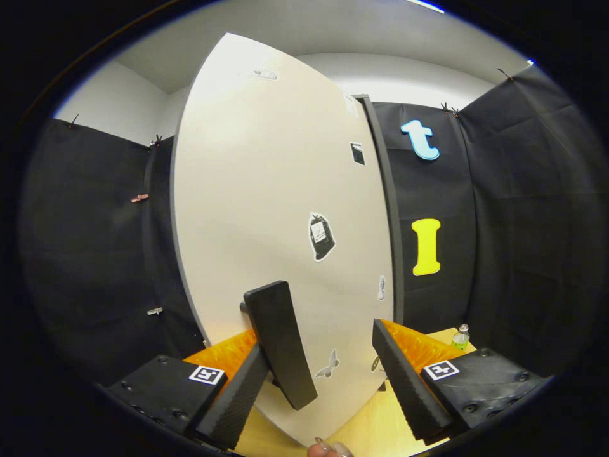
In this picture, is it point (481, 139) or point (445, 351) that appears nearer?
point (445, 351)

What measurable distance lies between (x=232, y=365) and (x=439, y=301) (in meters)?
1.089

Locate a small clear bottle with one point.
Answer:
(462, 337)

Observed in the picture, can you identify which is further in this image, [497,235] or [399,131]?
[399,131]

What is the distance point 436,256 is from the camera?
0.832 metres

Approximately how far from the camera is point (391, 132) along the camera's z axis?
0.862m

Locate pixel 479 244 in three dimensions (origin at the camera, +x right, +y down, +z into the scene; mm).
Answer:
(865, 82, 759)

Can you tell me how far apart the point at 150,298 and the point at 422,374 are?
46.21 inches

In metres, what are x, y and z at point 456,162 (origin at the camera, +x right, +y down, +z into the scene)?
(0.746, -0.392, 0.786)

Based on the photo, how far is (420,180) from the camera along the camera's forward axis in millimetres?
841

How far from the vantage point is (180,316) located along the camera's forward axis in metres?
0.840

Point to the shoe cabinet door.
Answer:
(267,190)

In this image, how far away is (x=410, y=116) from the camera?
835 mm

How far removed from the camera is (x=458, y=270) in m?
0.804

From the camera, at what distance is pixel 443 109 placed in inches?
30.63

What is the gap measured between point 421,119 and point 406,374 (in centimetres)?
119.7

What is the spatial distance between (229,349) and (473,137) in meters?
1.252

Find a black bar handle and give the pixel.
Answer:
(280,343)

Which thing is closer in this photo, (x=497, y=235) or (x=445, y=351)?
(x=445, y=351)

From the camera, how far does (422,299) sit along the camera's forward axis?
0.847 m
